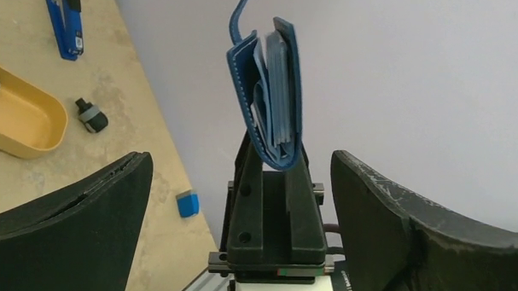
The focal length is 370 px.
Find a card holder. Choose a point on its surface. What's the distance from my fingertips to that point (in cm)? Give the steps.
Where the fingertips would meet: at (239, 158), depth ≈ 14.8 cm
Card holder: at (264, 72), depth ≈ 19.6 cm
Forward = object depth - fingertip depth = 19.6 - 14.8 = 4.8 cm
Right of the fingertips ≈ 1.1 cm
Down from the fingertips ≈ -3.8 cm
Straight-line distance = √(forward² + right² + down²) = √(4.8² + 1.1² + (-3.8)²) = 6.2 cm
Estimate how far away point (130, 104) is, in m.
0.791
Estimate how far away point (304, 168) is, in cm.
25.5
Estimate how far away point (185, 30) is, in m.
0.869
